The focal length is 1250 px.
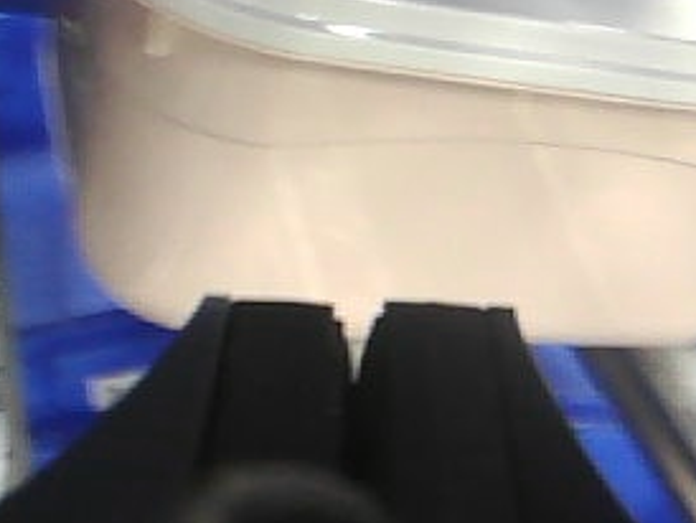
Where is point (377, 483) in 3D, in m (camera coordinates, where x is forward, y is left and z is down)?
(0.095, -0.002, 0.016)

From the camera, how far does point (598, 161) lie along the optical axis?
404mm

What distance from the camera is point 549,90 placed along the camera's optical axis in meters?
0.370

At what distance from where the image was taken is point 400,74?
1.141ft

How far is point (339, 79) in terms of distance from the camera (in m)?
0.345

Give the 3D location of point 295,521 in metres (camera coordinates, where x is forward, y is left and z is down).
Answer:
(0.089, 0.004, 0.018)

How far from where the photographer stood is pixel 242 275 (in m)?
0.395

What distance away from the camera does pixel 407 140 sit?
37.0 cm

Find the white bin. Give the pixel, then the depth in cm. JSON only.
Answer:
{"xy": [455, 161], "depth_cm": 38.4}

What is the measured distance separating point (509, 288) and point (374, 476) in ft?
1.141

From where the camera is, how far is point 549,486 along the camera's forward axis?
0.313 ft

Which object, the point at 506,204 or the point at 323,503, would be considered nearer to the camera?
the point at 323,503

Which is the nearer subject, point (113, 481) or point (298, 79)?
point (113, 481)

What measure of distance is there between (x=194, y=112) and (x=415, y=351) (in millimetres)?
251

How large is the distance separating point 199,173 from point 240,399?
268 millimetres

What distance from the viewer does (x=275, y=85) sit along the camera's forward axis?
1.124 ft

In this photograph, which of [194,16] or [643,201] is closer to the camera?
[194,16]

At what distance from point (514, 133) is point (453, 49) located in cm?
4.7
